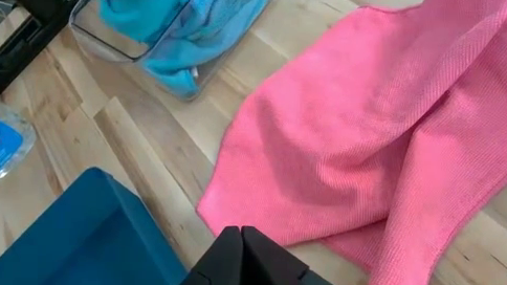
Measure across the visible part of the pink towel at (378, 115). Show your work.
Physical size ≈ 20.3 cm
Edges: (302, 54), (485, 200)
Apparent size = √((485 - 302)² + (200 - 54)²) = 234 px
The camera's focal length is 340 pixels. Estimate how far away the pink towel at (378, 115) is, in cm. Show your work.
Depth = focal length · physical size / apparent size = 340 · 20.3 / 234 = 29.5 cm
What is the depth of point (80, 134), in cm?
47.8
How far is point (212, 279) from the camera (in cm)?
7.0
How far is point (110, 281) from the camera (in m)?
0.371
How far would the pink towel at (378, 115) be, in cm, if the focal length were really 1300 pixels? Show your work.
Depth = focal length · physical size / apparent size = 1300 · 20.3 / 234 = 112.8 cm
